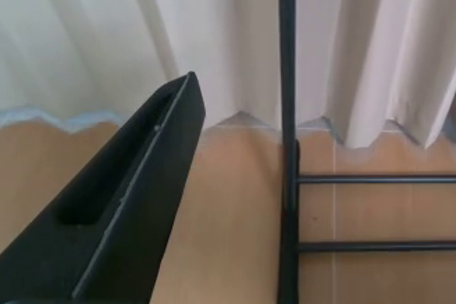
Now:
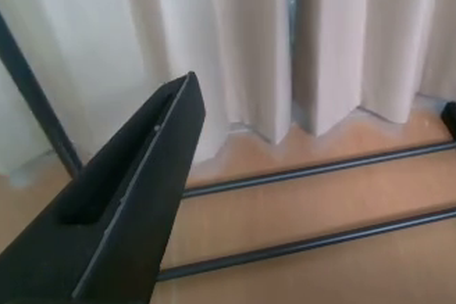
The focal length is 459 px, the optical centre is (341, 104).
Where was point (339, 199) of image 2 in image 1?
out of view
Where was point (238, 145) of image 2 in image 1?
[389, 144]
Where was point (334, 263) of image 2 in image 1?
out of view
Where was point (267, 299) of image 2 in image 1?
[417, 287]
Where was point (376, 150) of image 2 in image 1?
out of view
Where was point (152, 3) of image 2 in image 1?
[374, 11]
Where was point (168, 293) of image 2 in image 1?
[330, 264]
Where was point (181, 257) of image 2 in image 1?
[340, 235]
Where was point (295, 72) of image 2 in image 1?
out of view
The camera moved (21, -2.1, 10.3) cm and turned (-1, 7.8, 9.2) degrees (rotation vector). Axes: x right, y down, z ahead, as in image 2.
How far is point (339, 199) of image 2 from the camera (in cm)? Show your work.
Same point in image 1: out of view, so can't triangulate
Depth by eye: about 95.1 cm
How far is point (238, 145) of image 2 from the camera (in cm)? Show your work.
Same point in image 1: (389, 144)
Lens distortion: small
Corrected for the turn = (389, 144) rotated by (1, -7.8, -9.2) degrees = (332, 133)
Shift in x = 332 - 238 = 94 px
Pixels from centre = 332 - 341 = -9 px
Depth = (focal length * move right - pixels from centre * move ahead) / shift = (459 * 21 - (-9) * 10.3) / 94 = (9639 - (-92.7)) / 94 = 9731.7 / 94 = 103.5 cm
